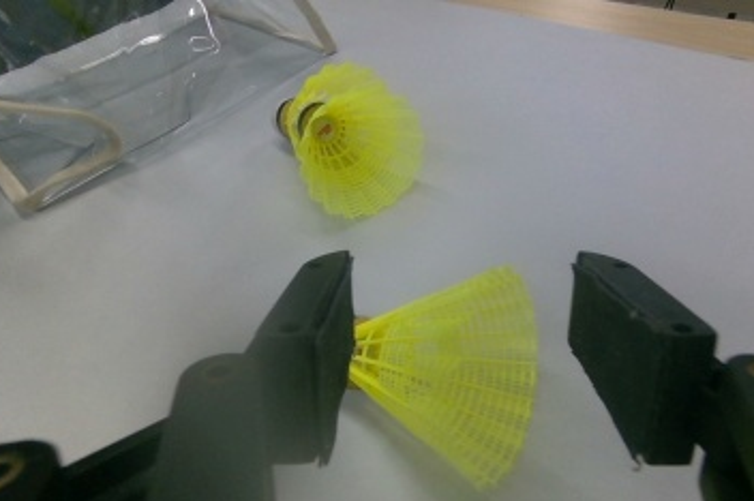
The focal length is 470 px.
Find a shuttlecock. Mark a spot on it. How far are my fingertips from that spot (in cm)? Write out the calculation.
Where the fingertips would meet: at (458, 291), depth ≈ 11.2 cm
Shuttlecock: at (348, 123), depth ≈ 26.3 cm
Ahead = object depth - fingertip depth = 26.3 - 11.2 = 15.1 cm
Right of the fingertips ≈ -5.0 cm
Down from the fingertips ≈ -8.4 cm
Distance = √(ahead² + right² + down²) = √(15.1² + (-5.0)² + (-8.4)²) = 18.0 cm
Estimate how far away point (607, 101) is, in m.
0.279
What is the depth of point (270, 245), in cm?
23.7
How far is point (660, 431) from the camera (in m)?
0.074
